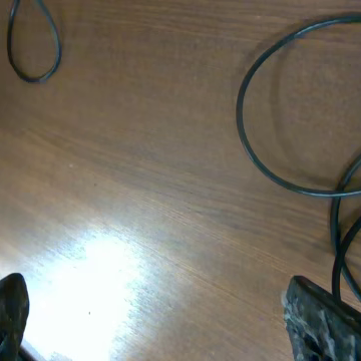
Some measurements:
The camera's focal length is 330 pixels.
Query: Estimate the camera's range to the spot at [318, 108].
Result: 0.276 metres.
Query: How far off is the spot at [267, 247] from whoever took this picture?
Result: 0.298 metres.
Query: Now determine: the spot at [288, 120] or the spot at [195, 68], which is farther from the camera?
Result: The spot at [195, 68].
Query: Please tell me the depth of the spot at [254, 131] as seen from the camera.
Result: 0.303 metres.
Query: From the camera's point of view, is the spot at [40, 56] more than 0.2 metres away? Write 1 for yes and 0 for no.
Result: 1
